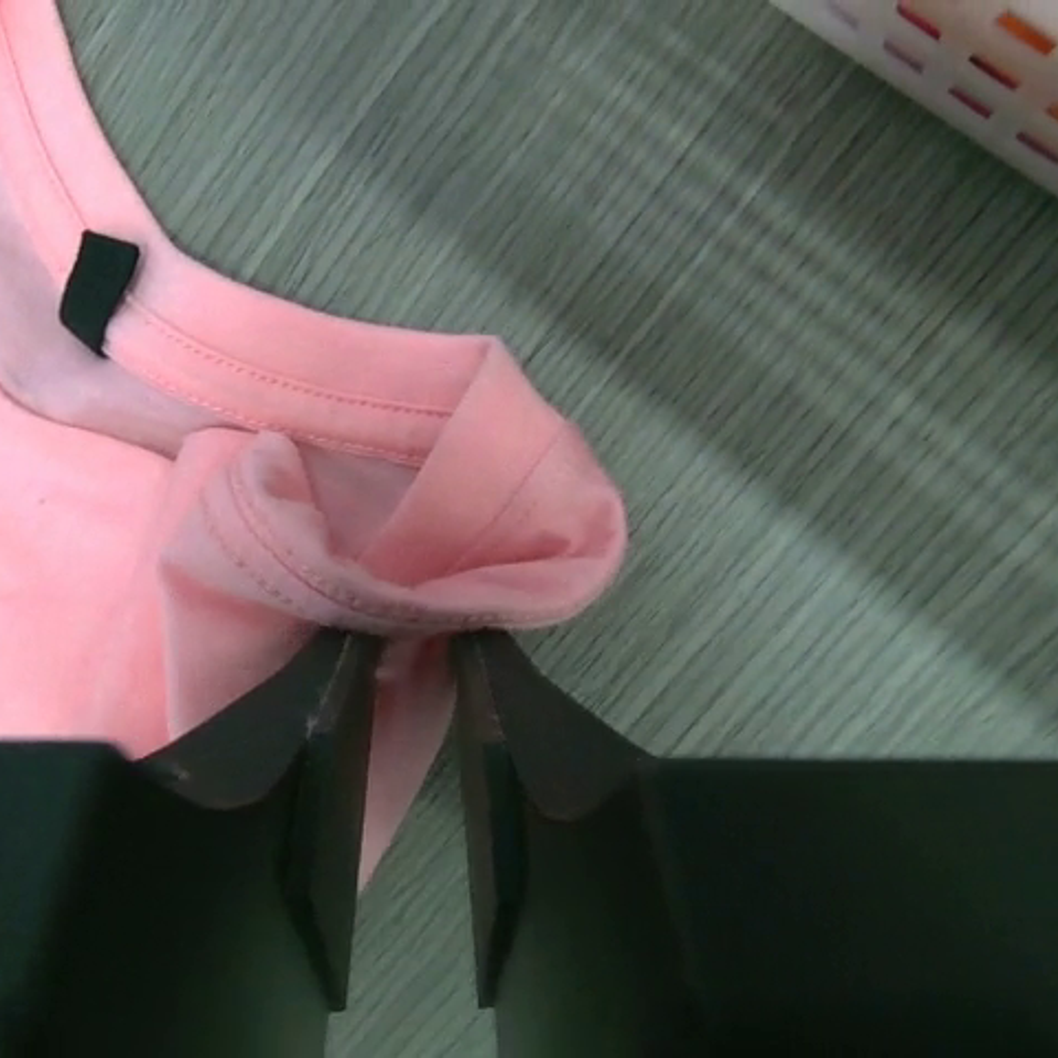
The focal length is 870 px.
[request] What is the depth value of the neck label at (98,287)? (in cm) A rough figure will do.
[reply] 16 centimetres
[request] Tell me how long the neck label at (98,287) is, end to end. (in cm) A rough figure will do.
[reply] 2 centimetres
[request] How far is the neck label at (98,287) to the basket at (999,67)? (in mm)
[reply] 138 millimetres
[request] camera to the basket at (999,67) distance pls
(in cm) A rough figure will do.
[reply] 10 centimetres
